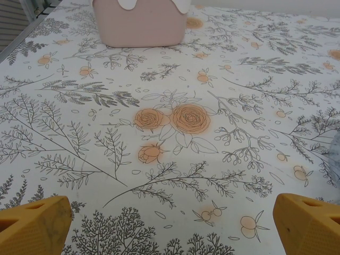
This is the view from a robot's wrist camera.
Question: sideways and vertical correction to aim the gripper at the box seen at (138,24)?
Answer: left by 4 centimetres, up by 8 centimetres

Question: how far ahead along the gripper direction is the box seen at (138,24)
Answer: 21 centimetres

